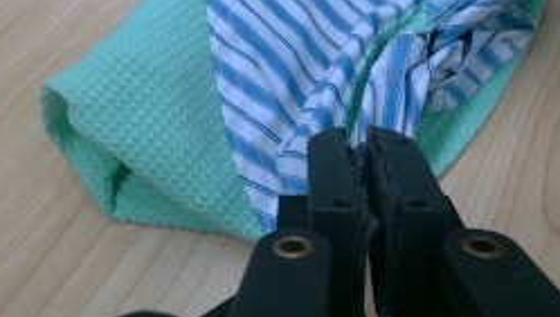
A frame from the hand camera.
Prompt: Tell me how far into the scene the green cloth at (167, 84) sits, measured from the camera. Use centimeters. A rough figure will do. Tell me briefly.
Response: Around 14 centimetres.

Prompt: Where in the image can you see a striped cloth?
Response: (336, 41)

